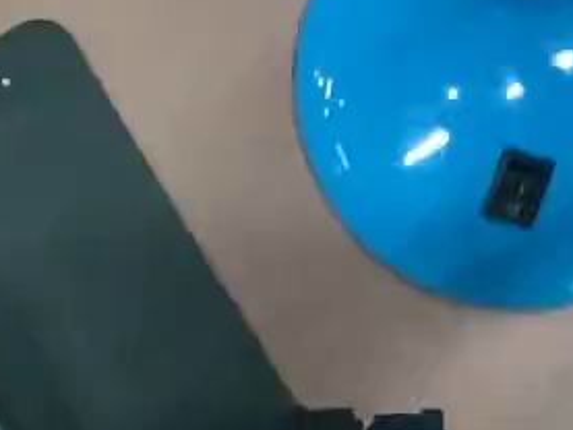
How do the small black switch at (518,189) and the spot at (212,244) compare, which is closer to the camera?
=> The small black switch at (518,189), it seems.
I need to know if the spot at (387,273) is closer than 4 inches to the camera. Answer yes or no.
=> No
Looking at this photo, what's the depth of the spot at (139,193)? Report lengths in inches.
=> 9.7 inches, roughly.
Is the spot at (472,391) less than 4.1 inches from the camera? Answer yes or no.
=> No
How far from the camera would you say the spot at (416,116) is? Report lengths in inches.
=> Estimated at 9.4 inches.
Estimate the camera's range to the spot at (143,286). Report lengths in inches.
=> Roughly 9.7 inches.
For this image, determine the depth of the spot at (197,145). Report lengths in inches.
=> Around 9.8 inches.
